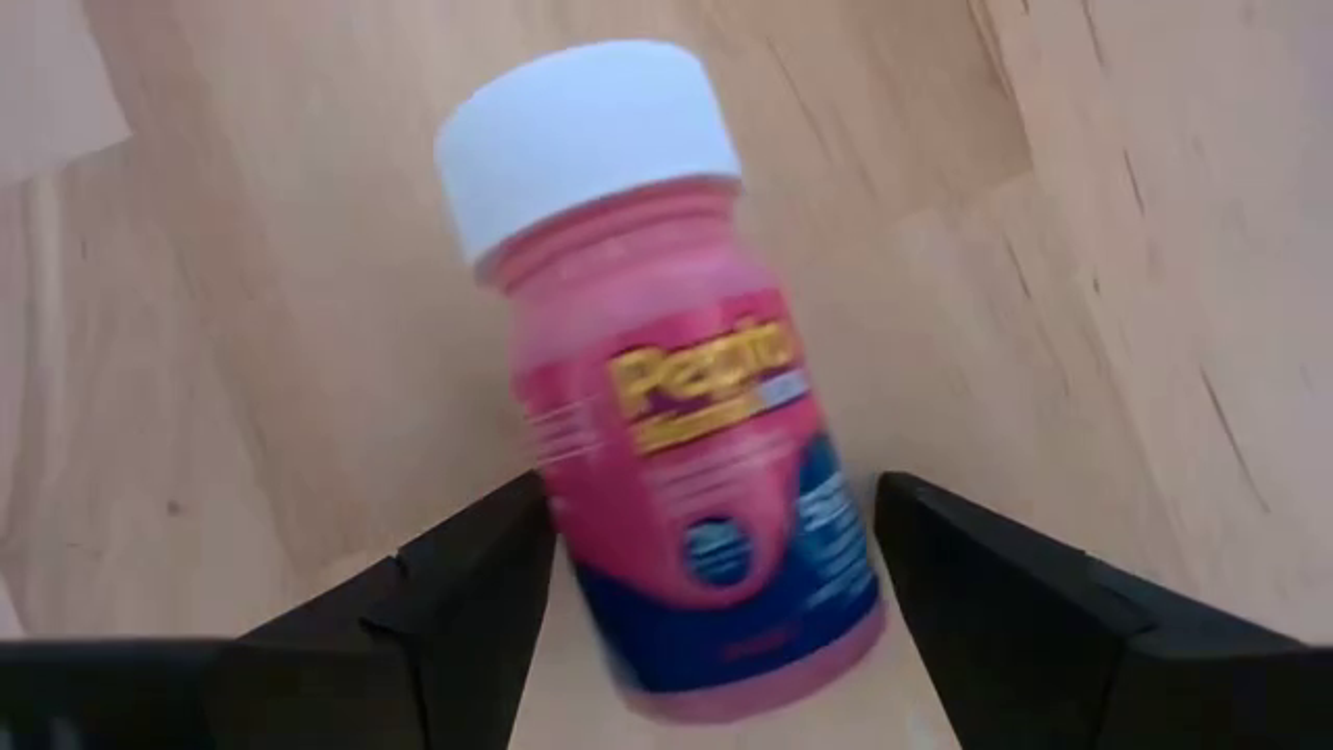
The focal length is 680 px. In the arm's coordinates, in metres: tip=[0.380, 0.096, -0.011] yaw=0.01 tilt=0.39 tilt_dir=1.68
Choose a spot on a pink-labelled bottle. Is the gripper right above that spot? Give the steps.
Pink-labelled bottle: at (586, 155)
Where the gripper would land: (726, 493)
Offset right in the picture ≈ -0.018 m
Offset up in the picture ≈ 0.042 m
Picture right, in the arm's axes = (cos(yaw), sin(yaw)) = (cos(0.01), sin(0.01)) = (1.000, 0.010)
Picture up, in the arm's axes = (-sin(yaw), cos(yaw)) = (-0.010, 1.000)
Move = offset right × picture right + offset up × picture up = -0.018 × (1.000, 0.010) + 0.042 × (-0.010, 1.000) = (-0.018, 0.042) m
New position = tip + move = (0.380, 0.096) + (-0.018, 0.042) = (0.362, 0.138) m
Distance to move = √((-0.018)² + 0.042²) = 0.046 m
Lined up (within 0.02 m)? 0.046 ≥ 0.02, so no
